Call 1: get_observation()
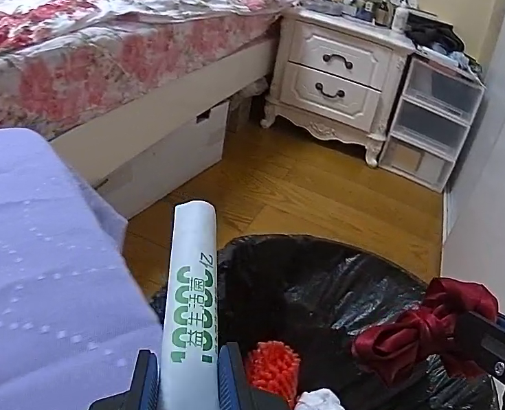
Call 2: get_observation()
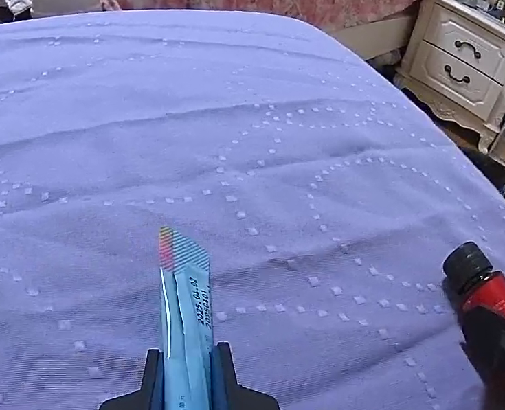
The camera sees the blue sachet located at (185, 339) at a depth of 11.6 centimeters.
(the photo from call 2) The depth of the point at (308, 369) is 13.1 centimeters.
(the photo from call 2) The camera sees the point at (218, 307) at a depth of 14.2 centimeters.
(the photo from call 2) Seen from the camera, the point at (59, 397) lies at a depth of 10.5 centimeters.
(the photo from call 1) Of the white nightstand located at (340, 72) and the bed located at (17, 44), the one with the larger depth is the white nightstand.
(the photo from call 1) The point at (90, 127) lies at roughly 83.3 centimeters from the camera.
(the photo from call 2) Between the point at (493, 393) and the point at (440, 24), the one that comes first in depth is the point at (493, 393).
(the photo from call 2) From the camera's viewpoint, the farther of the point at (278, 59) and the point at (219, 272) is the point at (278, 59).
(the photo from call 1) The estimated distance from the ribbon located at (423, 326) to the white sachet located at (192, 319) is 9.9 centimeters.
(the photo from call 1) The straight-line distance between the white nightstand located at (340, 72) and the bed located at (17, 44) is 130.9 centimeters.
